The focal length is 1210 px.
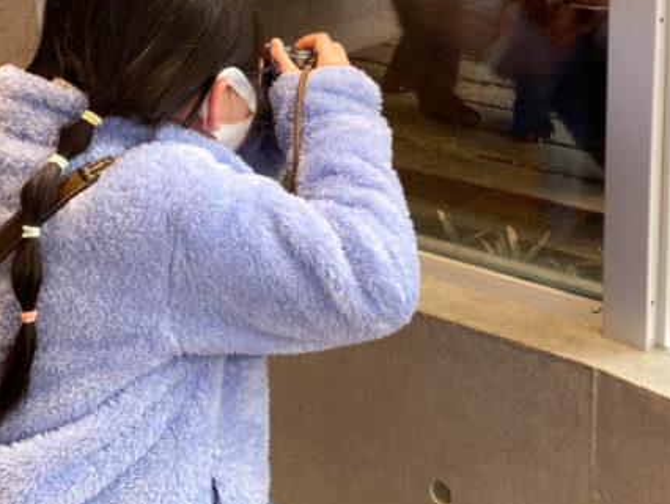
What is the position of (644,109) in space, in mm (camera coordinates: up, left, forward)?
(150, -328, 1253)

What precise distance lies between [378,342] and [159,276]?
2.15 ft

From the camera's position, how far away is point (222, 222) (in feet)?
3.05

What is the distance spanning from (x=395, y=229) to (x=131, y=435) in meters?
0.26

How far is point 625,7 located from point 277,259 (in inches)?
20.5

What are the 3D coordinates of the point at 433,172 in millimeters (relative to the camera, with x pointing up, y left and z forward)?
(109, -134, 1657)

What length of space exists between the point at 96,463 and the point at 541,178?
0.74 metres

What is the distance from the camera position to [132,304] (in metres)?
0.94

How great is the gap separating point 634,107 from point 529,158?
28cm

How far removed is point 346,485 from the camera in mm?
1704

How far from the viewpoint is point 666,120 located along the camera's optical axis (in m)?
1.26

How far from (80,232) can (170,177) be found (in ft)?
0.25

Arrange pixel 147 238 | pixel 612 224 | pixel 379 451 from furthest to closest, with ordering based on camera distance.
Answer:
pixel 379 451
pixel 612 224
pixel 147 238

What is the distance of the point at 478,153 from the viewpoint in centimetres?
161

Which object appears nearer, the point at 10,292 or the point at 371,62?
the point at 10,292

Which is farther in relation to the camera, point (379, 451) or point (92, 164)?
point (379, 451)

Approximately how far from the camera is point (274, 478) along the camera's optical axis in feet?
5.93

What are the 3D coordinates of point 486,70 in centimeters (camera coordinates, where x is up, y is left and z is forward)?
(24, -20, 158)

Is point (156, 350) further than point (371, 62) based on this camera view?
No

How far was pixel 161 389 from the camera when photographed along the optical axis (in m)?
0.98

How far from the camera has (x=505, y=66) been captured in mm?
1542

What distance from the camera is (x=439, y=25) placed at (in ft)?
5.28

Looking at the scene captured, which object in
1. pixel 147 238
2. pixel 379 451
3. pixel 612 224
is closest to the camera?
pixel 147 238
